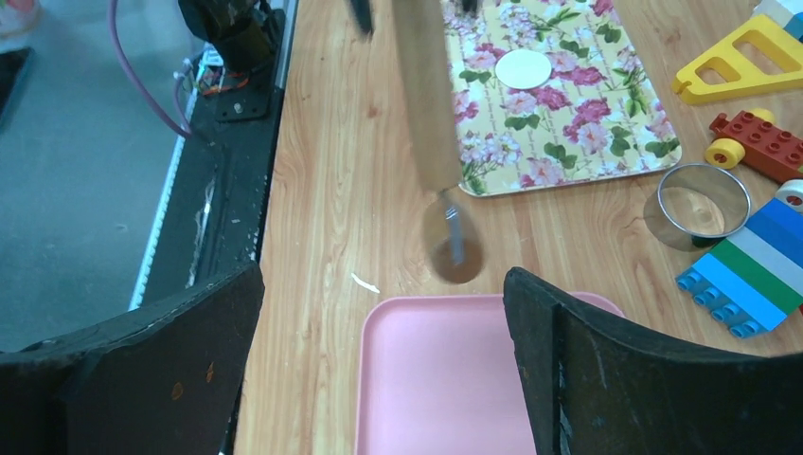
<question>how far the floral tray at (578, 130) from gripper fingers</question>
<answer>13.8 inches</answer>
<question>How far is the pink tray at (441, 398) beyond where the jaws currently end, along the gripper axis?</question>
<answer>0.9 inches</answer>
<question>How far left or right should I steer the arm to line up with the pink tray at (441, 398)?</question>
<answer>right by 1.7 inches</answer>
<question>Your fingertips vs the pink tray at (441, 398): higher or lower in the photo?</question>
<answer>higher</answer>
